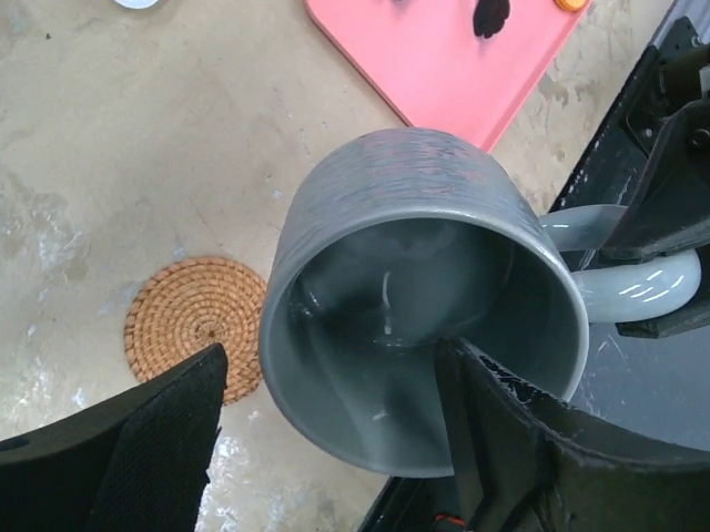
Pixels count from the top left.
> Camera-wise, pixel [480, 313] or pixel [333, 472], which is closer?
pixel [480, 313]
> what depth is pixel [524, 132] at
I need it in centimeters.
about 48.3 cm
> camera to pixel [444, 447] distance pls
I need it in centimeters.
about 15.2 cm
